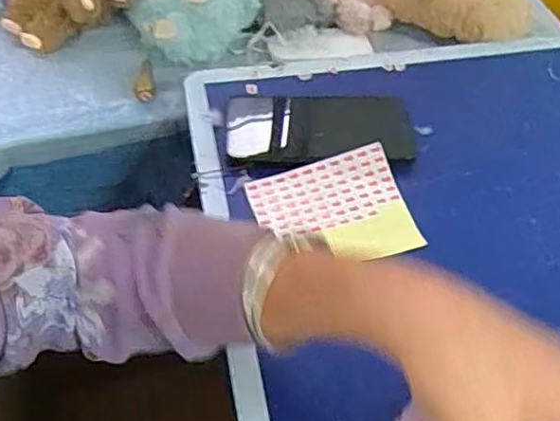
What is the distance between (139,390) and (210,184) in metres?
0.554

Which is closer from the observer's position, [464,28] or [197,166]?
[197,166]

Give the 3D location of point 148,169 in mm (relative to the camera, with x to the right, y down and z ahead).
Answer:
(-130, -41, 600)

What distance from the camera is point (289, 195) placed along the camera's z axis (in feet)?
1.630

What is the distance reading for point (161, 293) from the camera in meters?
0.332

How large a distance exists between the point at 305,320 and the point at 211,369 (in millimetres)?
660

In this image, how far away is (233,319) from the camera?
0.335 meters

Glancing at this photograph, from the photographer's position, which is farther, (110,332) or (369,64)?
(369,64)

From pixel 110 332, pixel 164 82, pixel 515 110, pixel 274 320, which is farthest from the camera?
pixel 164 82

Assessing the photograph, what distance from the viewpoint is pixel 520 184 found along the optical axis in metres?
0.515

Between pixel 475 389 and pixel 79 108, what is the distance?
448 millimetres

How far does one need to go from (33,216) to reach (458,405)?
0.238 m

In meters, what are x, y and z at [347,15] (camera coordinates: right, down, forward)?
(0.074, -0.212, 0.655)

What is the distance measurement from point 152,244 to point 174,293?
30mm

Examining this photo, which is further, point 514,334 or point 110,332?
point 110,332

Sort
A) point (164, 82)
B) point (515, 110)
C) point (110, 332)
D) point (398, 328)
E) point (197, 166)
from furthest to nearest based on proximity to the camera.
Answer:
1. point (164, 82)
2. point (515, 110)
3. point (197, 166)
4. point (110, 332)
5. point (398, 328)

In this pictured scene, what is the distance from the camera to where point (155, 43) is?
610 millimetres

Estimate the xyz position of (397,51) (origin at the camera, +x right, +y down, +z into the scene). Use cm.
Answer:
(12.3, -16.5, 62.4)

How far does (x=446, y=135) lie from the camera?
1.791 ft

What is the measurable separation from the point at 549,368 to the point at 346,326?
0.315ft

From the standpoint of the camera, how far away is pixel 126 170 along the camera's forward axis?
594 millimetres

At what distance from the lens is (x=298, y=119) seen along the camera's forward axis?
53.6 cm

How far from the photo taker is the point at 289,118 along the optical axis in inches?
21.20
